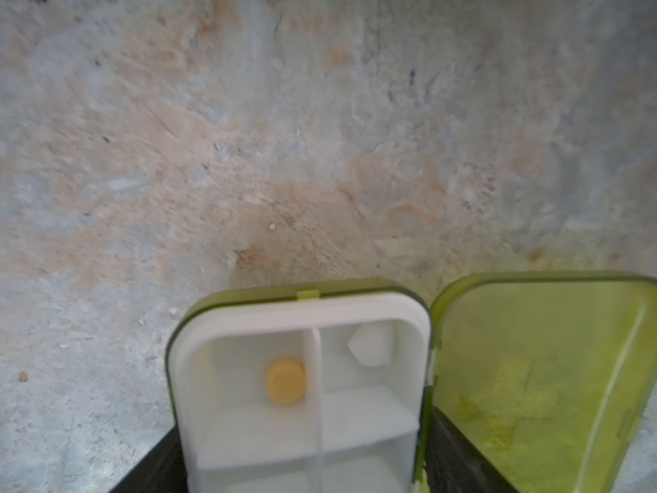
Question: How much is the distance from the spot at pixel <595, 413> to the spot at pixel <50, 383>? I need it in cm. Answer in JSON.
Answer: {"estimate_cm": 20.2}

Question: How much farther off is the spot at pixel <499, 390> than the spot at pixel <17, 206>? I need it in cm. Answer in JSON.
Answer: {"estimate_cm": 2.5}

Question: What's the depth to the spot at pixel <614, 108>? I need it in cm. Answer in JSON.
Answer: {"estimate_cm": 9.1}

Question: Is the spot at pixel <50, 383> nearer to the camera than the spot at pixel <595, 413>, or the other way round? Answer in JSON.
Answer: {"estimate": "spot at pixel <50, 383>"}

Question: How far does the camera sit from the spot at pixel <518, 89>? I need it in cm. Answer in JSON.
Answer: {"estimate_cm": 8.8}

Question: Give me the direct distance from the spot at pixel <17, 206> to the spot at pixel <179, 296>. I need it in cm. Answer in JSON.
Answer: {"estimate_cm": 5.4}

